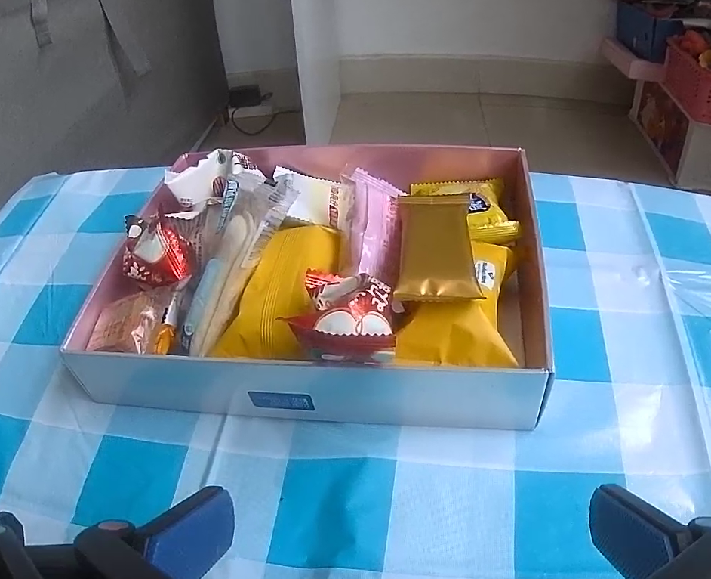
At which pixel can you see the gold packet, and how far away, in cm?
(439, 256), 27.0 cm

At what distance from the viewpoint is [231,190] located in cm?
29.6

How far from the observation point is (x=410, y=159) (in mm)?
390

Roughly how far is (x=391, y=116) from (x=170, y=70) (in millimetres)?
500

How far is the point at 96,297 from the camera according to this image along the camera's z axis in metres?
0.308

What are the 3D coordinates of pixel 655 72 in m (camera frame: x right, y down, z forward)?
(0.601, -0.470, 0.984)

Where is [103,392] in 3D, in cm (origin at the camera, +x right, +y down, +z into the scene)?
(-14.5, 5.4, 29.3)

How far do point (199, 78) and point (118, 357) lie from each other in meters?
0.946

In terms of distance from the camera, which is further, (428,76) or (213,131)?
(428,76)

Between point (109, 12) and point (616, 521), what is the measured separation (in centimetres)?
84.6

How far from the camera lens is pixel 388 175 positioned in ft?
1.316

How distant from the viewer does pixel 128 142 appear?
2.658 ft

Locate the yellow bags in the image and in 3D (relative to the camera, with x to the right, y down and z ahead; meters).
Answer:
(278,290), at (-0.040, 0.000, 0.290)

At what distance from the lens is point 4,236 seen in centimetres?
43.6

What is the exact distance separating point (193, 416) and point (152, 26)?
79.6 cm

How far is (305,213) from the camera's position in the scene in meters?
0.348

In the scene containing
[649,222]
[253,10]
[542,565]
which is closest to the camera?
[542,565]

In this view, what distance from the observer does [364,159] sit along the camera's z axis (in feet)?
1.302

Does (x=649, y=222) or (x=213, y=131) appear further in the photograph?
(x=213, y=131)

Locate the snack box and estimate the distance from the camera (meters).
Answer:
(301, 401), 0.267 meters
